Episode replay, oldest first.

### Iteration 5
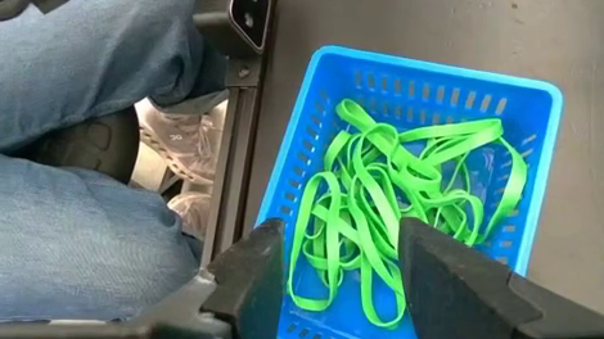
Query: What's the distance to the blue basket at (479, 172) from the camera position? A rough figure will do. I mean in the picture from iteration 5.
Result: 0.22 meters from the camera.

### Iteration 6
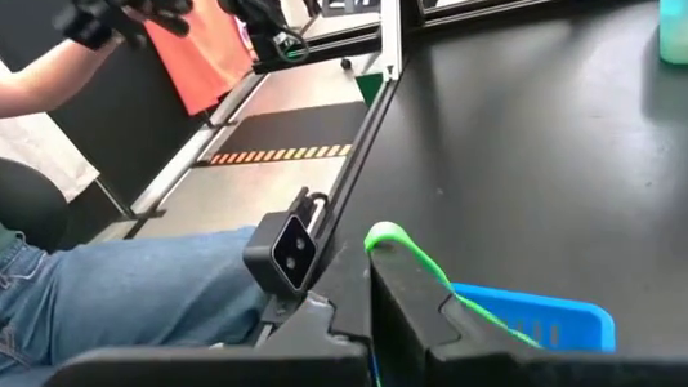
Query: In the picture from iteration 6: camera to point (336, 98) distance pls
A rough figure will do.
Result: About 2.28 meters.
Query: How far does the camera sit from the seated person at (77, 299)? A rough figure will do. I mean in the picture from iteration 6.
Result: It's roughly 0.56 meters from the lens.
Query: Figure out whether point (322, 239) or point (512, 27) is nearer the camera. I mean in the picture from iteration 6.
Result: The nearer one is point (322, 239).
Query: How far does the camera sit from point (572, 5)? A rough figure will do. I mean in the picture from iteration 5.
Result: That's 0.24 meters.
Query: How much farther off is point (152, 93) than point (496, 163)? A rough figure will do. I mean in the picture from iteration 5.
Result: Point (152, 93) is farther by 0.35 meters.
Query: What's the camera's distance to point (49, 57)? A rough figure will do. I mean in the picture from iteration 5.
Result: I'd estimate 0.49 meters.
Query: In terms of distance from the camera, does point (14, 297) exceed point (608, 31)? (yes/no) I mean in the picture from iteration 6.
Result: Yes
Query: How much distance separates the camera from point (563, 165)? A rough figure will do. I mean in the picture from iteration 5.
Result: That's 0.22 meters.
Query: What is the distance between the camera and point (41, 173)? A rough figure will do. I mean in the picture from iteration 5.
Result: Estimated at 0.51 meters.
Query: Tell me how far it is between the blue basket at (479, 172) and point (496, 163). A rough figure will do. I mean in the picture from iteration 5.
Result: Close to 0.01 meters.
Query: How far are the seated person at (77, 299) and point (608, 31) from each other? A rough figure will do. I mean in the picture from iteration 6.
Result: 0.74 meters or so.
